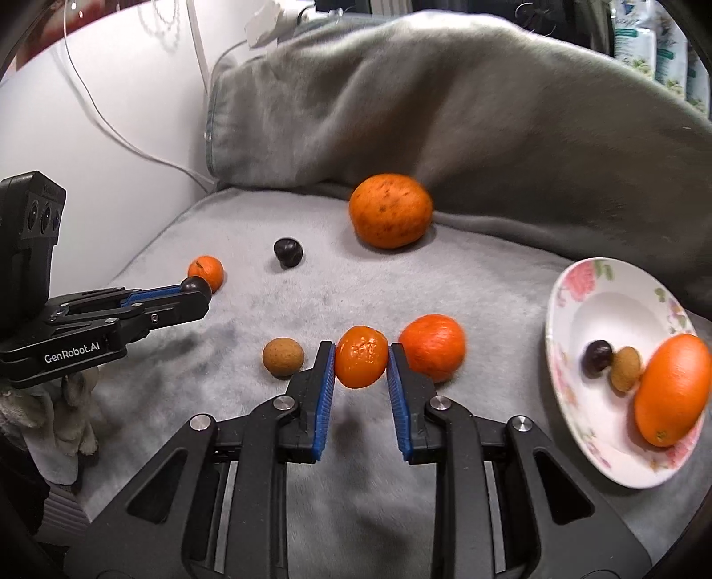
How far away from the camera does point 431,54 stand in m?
0.16

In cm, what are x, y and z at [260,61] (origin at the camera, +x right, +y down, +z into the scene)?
(-12.2, -27.7, 24.6)

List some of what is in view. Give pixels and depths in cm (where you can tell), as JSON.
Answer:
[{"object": "larger smooth mandarin", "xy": [434, 346], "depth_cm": 13.6}, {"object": "small wrinkled orange mandarin", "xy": [361, 362], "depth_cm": 11.2}, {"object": "white floral-rimmed plate", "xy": [574, 312], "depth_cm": 14.5}, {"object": "round brown longan-like fruit", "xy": [283, 356], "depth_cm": 15.8}, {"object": "oval orange", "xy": [674, 390]}]

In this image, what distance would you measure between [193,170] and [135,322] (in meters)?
0.36

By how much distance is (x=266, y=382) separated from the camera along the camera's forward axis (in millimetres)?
164

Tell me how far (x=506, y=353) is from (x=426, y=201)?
0.14 metres

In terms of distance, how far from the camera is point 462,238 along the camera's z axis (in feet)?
0.78

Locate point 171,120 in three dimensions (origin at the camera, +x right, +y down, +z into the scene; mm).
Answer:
(-284, -246, 293)

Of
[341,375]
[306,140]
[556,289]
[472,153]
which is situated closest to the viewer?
[341,375]

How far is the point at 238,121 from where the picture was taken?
1.001 feet

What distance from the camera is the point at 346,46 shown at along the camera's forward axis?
183mm

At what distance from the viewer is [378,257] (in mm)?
234

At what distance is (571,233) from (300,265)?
260 mm

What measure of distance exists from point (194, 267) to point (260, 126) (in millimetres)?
208

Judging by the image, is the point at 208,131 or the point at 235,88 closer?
the point at 235,88

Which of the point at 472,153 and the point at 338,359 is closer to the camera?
the point at 338,359

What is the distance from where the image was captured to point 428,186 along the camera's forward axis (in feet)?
0.85

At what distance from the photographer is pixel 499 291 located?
0.624ft
